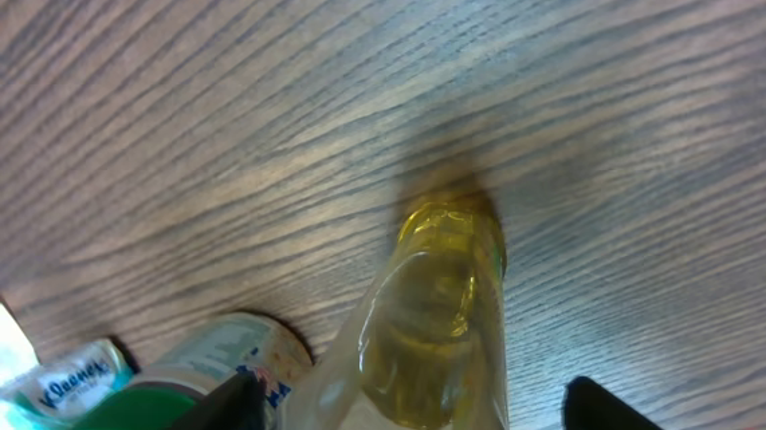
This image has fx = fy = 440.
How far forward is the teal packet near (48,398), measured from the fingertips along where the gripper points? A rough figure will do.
About 3 inches.
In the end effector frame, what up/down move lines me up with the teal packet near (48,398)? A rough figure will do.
Jog 3 inches down.
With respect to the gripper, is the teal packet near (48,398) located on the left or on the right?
Left!
